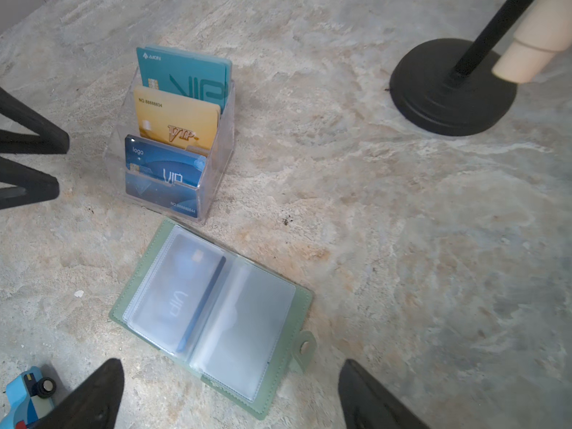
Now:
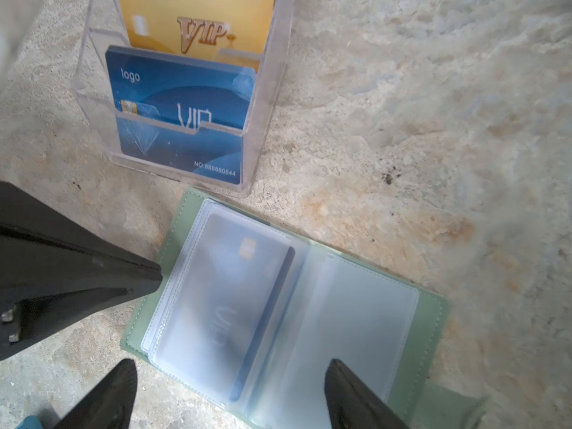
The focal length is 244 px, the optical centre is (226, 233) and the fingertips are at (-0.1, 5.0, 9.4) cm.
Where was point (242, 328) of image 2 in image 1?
[190, 305]
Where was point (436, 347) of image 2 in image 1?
[305, 322]
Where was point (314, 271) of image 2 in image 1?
[236, 272]
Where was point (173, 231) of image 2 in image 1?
[152, 244]
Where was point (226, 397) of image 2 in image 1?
[175, 348]
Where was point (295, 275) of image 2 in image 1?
[225, 274]
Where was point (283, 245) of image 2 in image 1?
[219, 255]
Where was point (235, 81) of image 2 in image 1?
[195, 161]
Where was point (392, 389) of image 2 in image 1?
[276, 345]
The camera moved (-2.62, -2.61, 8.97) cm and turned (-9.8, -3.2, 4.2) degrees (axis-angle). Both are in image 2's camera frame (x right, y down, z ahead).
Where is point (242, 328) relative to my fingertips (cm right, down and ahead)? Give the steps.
Same point in image 1: (190, 305)
Lens distortion: small
With the camera's turn undone = (190, 305) rotated by (9.8, 3.2, -4.2) degrees = (209, 263)
Disparity in y = 263 − 328 = -65 px
Pixels from centre = 263 − 233 = 30 px
Depth = (focal length × move down − pixels from centre × move ahead) / disparity = (244 × (-2.61) − 30 × 8.97) / (-65) = (-636.84 − 269.1) / (-65) = -905.94 / (-65) = 13.9 cm
Right of the camera ≈ 1.0 cm
Down from the camera ≈ 5.0 cm
From the fingertips = (right, down, depth) − fingertips = (1.0, 5.0, 13.9) − (-0.1, 5.0, 9.4) = (1.1, 0.0, 4.5) cm
Is that point where the fingertips would close? no
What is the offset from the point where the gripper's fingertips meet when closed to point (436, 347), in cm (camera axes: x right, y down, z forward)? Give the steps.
Same point in image 1: (305, 322)
Lens distortion: small
With the camera's turn undone = (305, 322) rotated by (9.8, 3.2, -4.2) degrees = (321, 272)
Disparity in x = 321 − 436 = -115 px
Pixels from centre = 321 − 226 = 95 px
Depth = (focal length × move right − pixels from centre × move ahead) / disparity = (244 × (-2.62) − 95 × 8.97) / (-115) = (-639.28 − 852.15) / (-115) = -1491.43 / (-115) = 13.0 cm
Right of the camera ≈ 11.3 cm
Down from the camera ≈ 5.6 cm
From the fingertips = (right, down, depth) − fingertips = (11.3, 5.6, 13.0) − (-0.1, 5.0, 9.4) = (11.4, 0.6, 3.6) cm
Is that point where the fingertips would close? no
